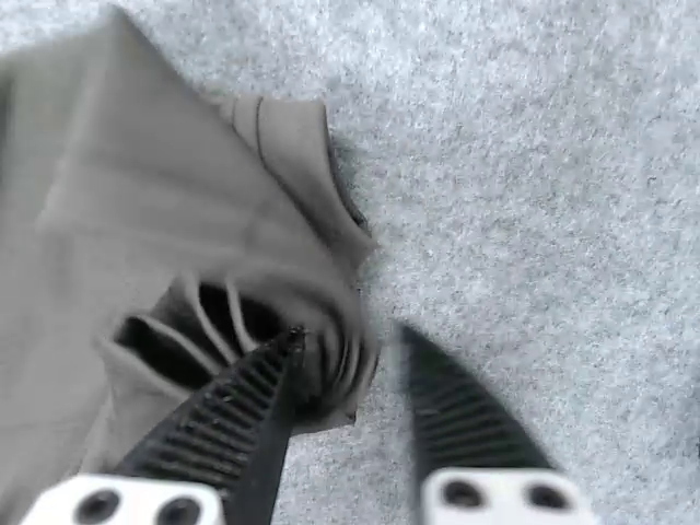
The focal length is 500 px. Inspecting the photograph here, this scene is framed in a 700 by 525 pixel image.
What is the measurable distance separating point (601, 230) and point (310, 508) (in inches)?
6.40

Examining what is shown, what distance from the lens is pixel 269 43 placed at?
16.4 cm

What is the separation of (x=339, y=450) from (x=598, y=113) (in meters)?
0.163

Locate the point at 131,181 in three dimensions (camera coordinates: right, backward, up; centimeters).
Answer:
(-6.6, -15.8, 2.4)

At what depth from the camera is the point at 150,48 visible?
0.156 meters

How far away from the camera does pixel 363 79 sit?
0.169 metres

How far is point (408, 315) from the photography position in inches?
7.57

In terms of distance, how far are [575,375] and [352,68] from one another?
0.496 ft

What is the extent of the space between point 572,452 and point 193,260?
7.02 inches

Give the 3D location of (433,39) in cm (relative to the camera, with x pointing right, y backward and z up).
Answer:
(3.2, -16.8, 7.3)

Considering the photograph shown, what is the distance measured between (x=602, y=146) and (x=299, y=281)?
121 mm

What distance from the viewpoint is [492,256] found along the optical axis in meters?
0.189

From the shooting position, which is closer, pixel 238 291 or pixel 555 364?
pixel 238 291

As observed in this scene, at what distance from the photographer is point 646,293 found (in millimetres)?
200

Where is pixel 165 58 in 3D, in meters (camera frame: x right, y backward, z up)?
(-0.055, -0.160, 0.063)

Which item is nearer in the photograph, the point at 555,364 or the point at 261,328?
the point at 261,328

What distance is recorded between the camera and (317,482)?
0.683ft

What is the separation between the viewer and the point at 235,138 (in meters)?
0.159

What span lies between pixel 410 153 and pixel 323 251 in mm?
47

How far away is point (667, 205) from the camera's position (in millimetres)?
191
